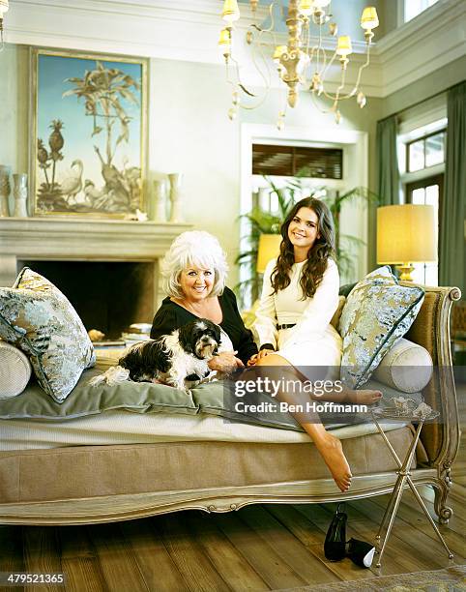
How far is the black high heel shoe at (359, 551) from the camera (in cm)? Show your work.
Edge pixels: (346, 549), (374, 557)
Real size across the view ≈ 9.3 cm
Size in pixels = sqrt((374 - 346)^2 + (557 - 549)^2) = 29 px
Focal length ≈ 620 px
Depth = focal length * real size / size in pixels = 620 * 9.3 / 29 = 198.8 cm
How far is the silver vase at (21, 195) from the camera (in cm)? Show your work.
Edge pixels: (20, 173), (20, 217)
Real size across the view ≈ 37.7 cm
Size in pixels = 217 - 173 = 44 px
Depth = focal length * real size / size in pixels = 620 * 37.7 / 44 = 531.2 cm
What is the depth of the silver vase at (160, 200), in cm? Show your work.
Edge pixels: (160, 179), (159, 222)
Real size across the view ≈ 38.8 cm
Size in pixels = sqrt((160 - 159)^2 + (222 - 179)^2) = 43 px
Depth = focal length * real size / size in pixels = 620 * 38.8 / 43 = 559.4 cm
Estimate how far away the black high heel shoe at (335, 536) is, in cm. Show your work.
Edge pixels: (339, 504), (335, 562)
Real size across the view ≈ 19.3 cm
Size in pixels = sqrt((339 - 335)^2 + (562 - 504)^2) = 58 px
Depth = focal length * real size / size in pixels = 620 * 19.3 / 58 = 206.3 cm
